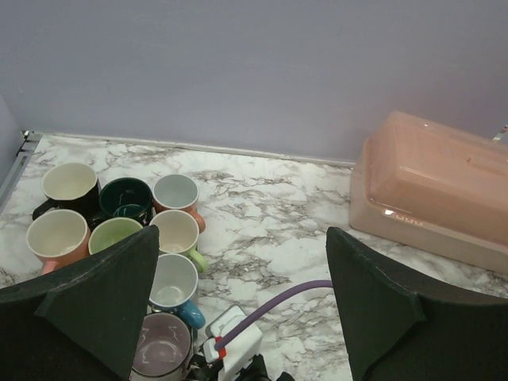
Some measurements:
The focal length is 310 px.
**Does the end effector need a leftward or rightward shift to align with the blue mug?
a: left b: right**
a

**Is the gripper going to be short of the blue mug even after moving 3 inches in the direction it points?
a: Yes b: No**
a

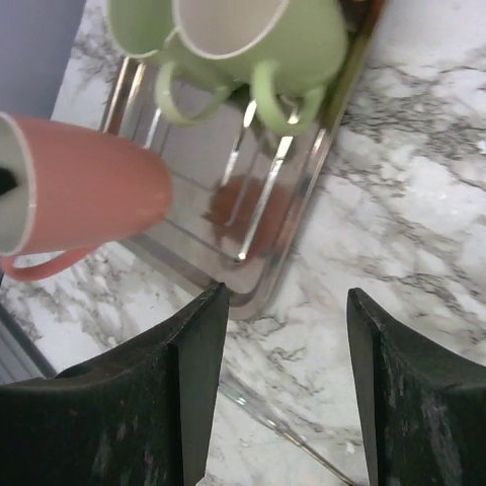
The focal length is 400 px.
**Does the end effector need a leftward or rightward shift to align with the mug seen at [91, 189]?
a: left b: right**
a

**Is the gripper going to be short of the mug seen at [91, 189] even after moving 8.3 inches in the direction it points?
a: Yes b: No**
b

